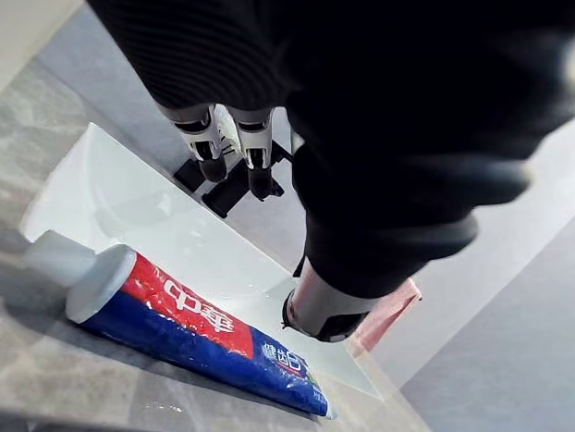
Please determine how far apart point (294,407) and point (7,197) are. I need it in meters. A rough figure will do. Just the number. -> 0.20
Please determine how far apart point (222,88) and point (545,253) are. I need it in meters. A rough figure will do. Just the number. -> 1.41
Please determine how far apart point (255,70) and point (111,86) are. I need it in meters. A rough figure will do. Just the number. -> 0.49
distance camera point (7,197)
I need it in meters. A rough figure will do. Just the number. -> 0.14
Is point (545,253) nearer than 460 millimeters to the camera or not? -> No.
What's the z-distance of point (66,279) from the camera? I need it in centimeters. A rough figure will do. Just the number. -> 11
